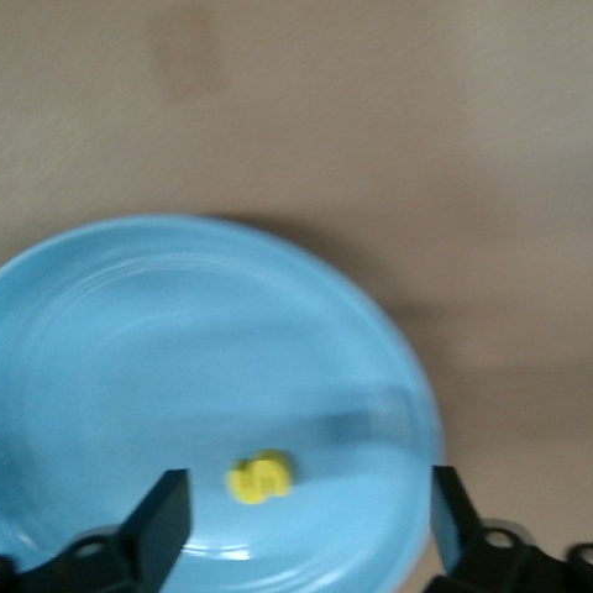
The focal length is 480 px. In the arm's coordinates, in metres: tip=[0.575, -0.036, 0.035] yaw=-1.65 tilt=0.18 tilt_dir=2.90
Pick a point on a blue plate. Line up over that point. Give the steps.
Blue plate: pixel (138, 346)
Where the gripper would land: (319, 431)
Error right in the image ~ -0.070 m
Error up in the image ~ 0.039 m
Image right, in the arm's axes = (cos(yaw), sin(yaw)) = (cos(-1.65), sin(-1.65)) = (-0.079, -0.997)
Image up, in the arm's axes = (-sin(yaw), cos(yaw)) = (0.997, -0.079)
Move = error right * image right + error up * image up = -0.070 * (-0.079, -0.997) + 0.039 * (0.997, -0.079) = (0.044, 0.067) m
Goal = tip + move = (0.575, -0.036) + (0.044, 0.067) = (0.619, 0.031) m
Distance to move = sqrt(0.044**2 + 0.067**2) = 0.080 m
Lined up before the move (within 0.02 m)? 0.080 >= 0.02, so no
